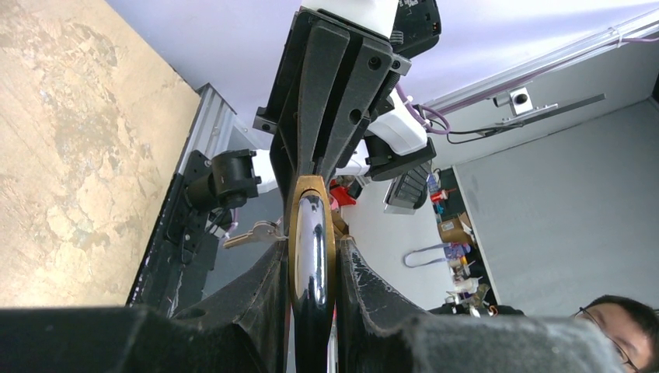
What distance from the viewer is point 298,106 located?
0.656 feet

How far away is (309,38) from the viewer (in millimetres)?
187

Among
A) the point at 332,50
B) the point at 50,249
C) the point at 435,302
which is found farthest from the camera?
the point at 435,302

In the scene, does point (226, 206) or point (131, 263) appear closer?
point (131, 263)

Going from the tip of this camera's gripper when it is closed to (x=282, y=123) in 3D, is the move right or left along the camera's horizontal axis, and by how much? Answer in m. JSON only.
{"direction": "left", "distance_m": 0.028}

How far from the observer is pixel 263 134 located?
88.6 centimetres

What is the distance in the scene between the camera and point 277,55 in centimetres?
71.2

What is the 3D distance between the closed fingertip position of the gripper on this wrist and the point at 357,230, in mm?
3055

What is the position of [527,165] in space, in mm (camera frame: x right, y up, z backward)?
(1741, 214, -2995)

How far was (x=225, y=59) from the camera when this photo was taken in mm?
717

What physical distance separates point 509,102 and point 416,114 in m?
0.404

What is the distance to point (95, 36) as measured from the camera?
534mm

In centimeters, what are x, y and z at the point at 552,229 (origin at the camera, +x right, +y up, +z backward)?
(172.1, -31.6, -261.7)

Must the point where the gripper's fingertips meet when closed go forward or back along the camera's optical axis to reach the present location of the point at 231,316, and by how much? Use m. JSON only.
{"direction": "back", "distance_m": 0.081}

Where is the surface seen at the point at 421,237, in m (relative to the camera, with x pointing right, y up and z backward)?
(0.757, -0.415, -2.904)

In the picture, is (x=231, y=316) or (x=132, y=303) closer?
(x=231, y=316)

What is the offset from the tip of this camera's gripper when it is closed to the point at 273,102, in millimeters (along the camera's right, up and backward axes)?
(-36, 87, -90)

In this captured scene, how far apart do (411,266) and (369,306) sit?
285.9 centimetres

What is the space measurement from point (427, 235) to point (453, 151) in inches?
34.82

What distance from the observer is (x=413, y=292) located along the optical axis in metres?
2.673

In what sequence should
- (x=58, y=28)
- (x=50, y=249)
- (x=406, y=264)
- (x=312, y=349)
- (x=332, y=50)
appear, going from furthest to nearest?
(x=406, y=264)
(x=58, y=28)
(x=50, y=249)
(x=332, y=50)
(x=312, y=349)

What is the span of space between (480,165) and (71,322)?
3.468 m

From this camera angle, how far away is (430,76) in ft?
2.512

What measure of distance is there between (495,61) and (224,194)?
64.2 cm

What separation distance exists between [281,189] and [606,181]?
3294 millimetres

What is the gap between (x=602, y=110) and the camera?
114.93 inches

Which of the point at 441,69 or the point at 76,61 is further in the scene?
the point at 441,69
